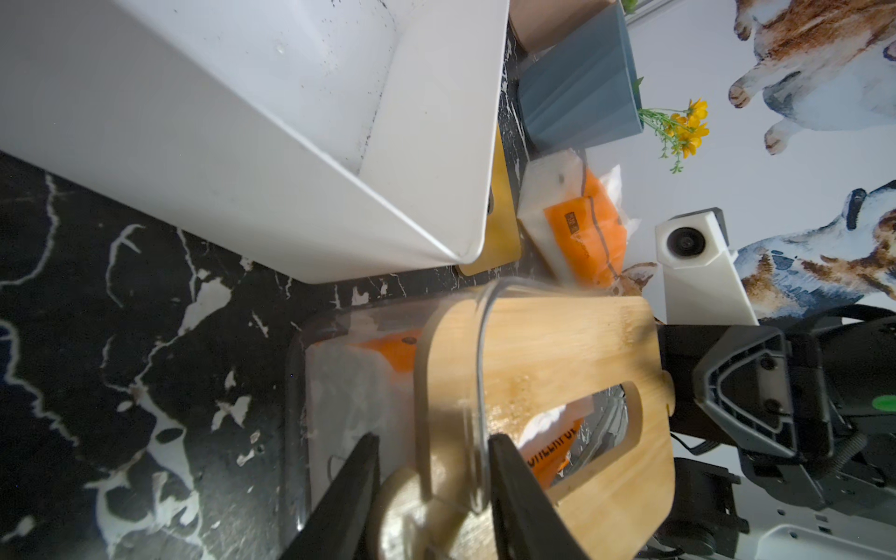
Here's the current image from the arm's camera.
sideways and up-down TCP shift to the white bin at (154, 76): 4.9 cm left; 9.2 cm up
